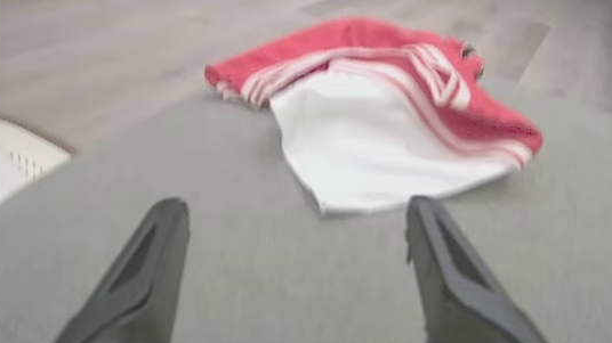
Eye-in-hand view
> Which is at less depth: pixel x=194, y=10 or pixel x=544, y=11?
pixel x=194, y=10
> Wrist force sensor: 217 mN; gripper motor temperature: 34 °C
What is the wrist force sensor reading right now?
217 mN
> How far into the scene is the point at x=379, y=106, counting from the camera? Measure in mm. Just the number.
342
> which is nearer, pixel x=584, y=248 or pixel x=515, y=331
pixel x=515, y=331
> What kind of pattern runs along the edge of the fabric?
Red and white stripes
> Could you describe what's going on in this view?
A crumpled red and white piece of fabric lies on a grey surface, with two dark gripper fingers reaching in from the bottom of the view. Behind it is a light wood-look floor, and part of a pale object with small dark marks shows at the left edge. The picture is rather blurry.
